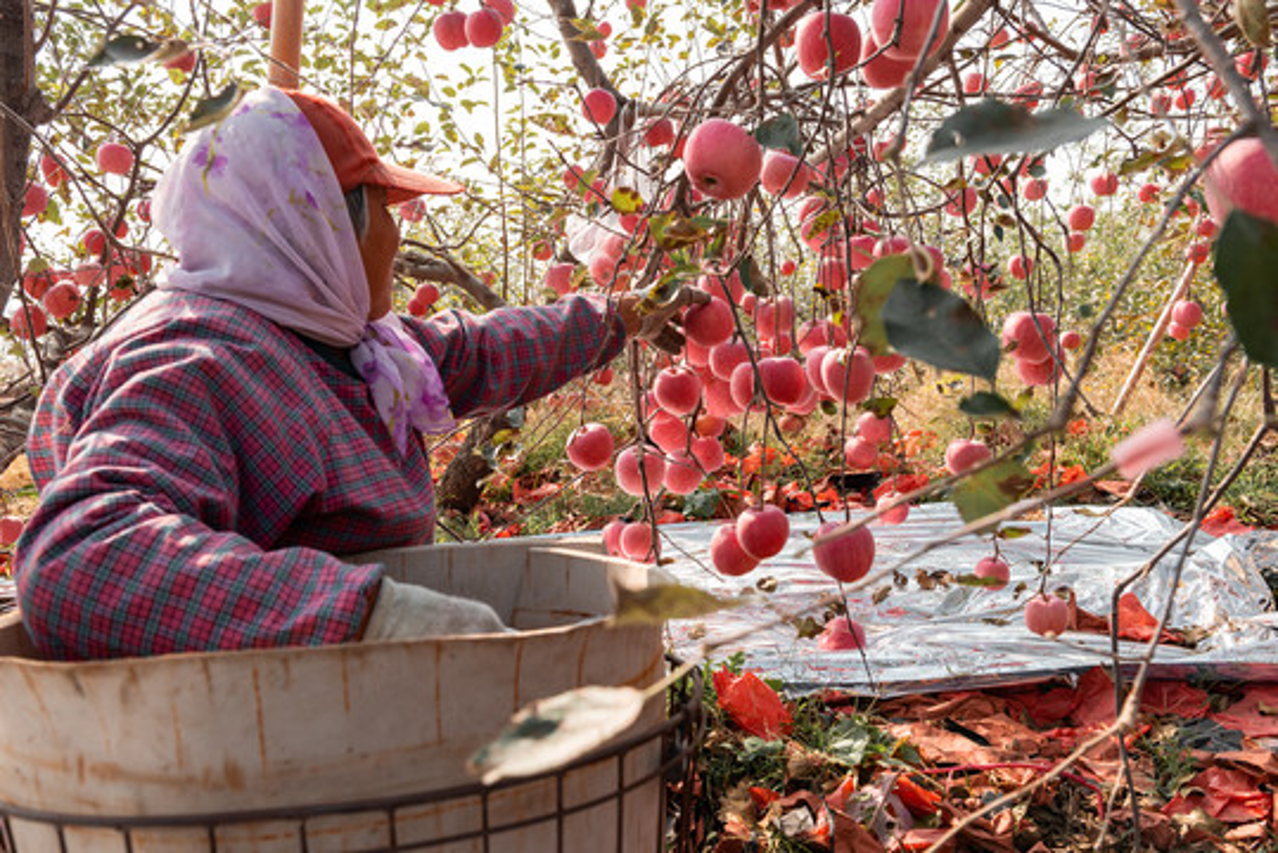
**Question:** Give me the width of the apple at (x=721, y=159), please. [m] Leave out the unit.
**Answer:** 0.078

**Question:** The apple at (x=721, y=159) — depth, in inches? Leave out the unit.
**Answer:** 55.8

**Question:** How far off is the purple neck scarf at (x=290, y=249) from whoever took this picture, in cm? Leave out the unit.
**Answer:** 160.2

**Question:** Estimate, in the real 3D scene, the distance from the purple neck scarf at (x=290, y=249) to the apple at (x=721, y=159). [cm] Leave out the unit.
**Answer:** 50.1

